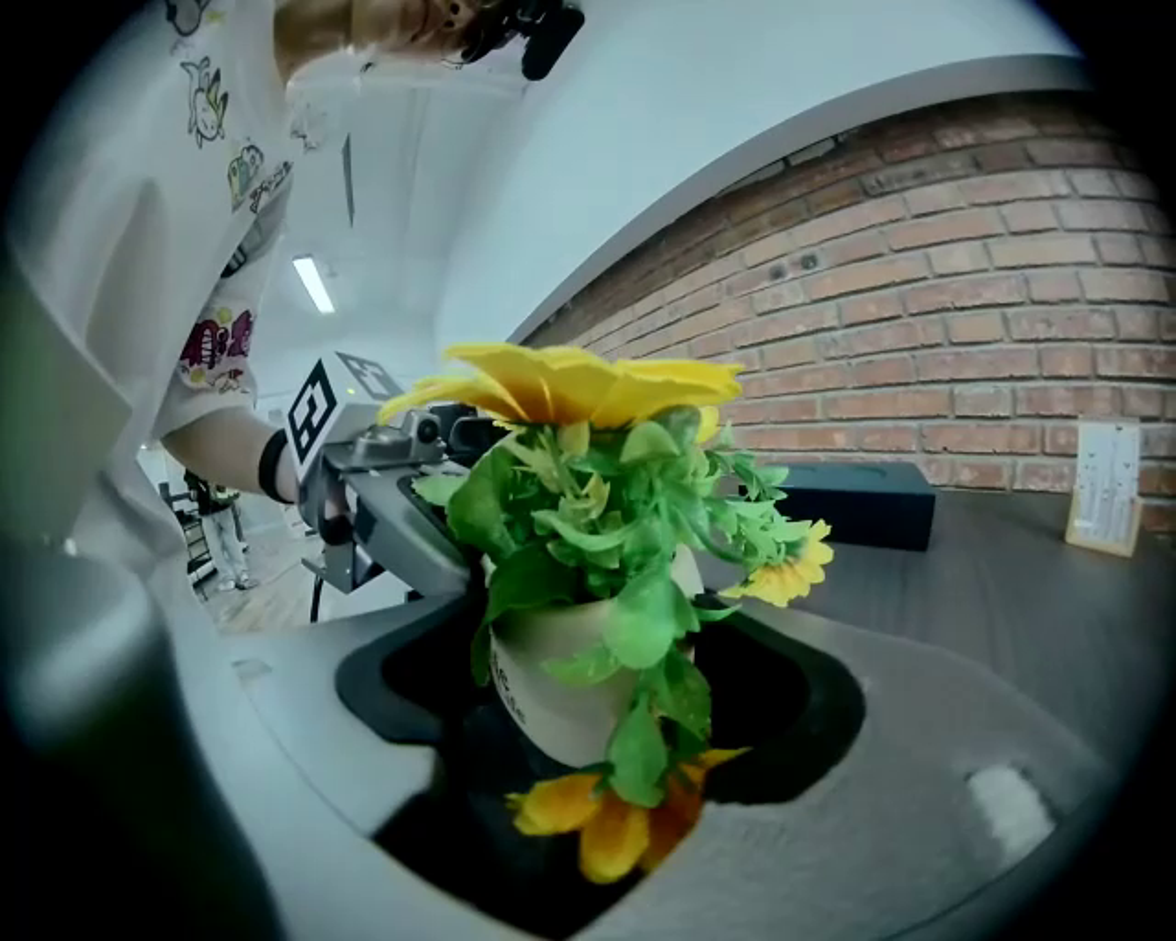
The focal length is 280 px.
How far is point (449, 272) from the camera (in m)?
2.252
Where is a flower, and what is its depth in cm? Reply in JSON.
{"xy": [554, 383], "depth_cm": 6.7}
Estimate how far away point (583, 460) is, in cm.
7.2
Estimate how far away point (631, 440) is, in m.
0.071
